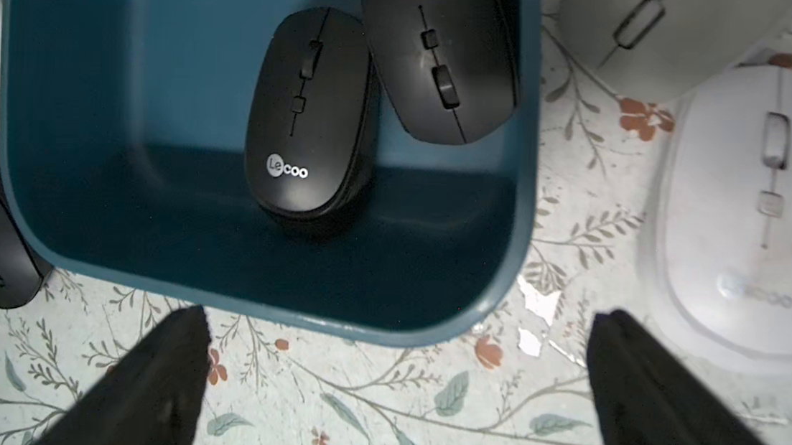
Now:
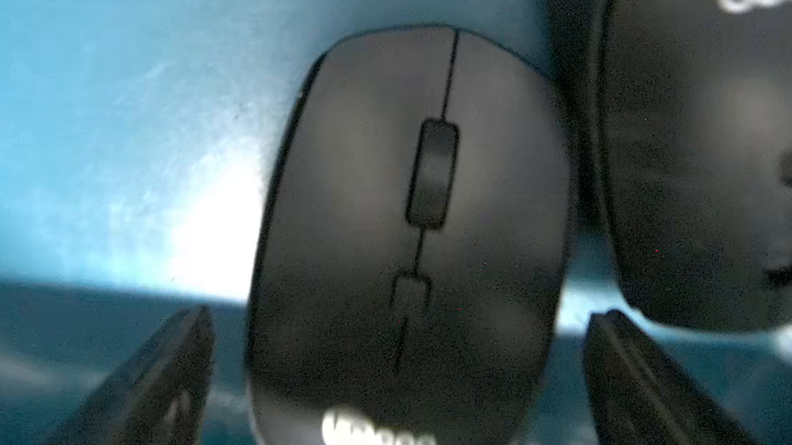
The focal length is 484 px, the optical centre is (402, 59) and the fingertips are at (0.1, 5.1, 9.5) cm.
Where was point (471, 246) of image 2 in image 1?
[322, 86]
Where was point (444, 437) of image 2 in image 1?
[311, 167]
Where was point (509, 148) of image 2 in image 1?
[341, 50]
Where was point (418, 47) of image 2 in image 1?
[313, 14]
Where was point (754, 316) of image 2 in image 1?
[455, 133]
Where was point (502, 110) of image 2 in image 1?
[341, 37]
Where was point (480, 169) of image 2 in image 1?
[328, 57]
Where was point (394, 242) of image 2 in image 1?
[294, 85]
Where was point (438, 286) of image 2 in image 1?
[308, 101]
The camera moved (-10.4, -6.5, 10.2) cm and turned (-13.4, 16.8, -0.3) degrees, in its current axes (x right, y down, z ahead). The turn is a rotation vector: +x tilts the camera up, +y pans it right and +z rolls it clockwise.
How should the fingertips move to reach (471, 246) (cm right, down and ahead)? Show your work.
Match in image 1: (322, 86)
Lens distortion: small
With the camera's turn undone = (322, 86) rotated by (13.4, -16.8, 0.3) degrees = (161, -33)
Disparity in x = 161 - 471 = -310 px
Pixels from centre = 161 - 402 = -241 px
Depth = (focal length * move right - pixels from centre * move ahead) / disparity = (484 * (-10.4) - (-241) * 10.2) / (-310) = (-5033.6 - (-2458.2)) / (-310) = -2575.4 / (-310) = 8.3 cm
Right of the camera: about 1.2 cm
Down from the camera: about 3.0 cm
From the fingertips = (right, down, depth) - fingertips = (1.2, 3.0, 8.3) - (0.1, 5.1, 9.5) = (1.1, -2.1, -1.2) cm
Between the fingers? no
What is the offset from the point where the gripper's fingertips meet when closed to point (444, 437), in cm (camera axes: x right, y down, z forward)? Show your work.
Match in image 1: (311, 167)
Lens distortion: small
With the camera's turn undone = (311, 167) rotated by (13.4, -16.8, 0.3) degrees = (154, 56)
Disparity in y = 56 - 437 = -381 px
Pixels from centre = 56 - 59 = -3 px
Depth = (focal length * move down - pixels from centre * move ahead) / disparity = (484 * (-6.5) - (-3) * 10.2) / (-381) = (-3146 - (-30.6)) / (-381) = -3115.4 / (-381) = 8.2 cm
Right of the camera: about 0.7 cm
Down from the camera: about 6.0 cm
From the fingertips = (right, down, depth) - fingertips = (0.7, 6.0, 8.2) - (0.1, 5.1, 9.5) = (0.6, 0.9, -1.3) cm
Between the fingers? yes
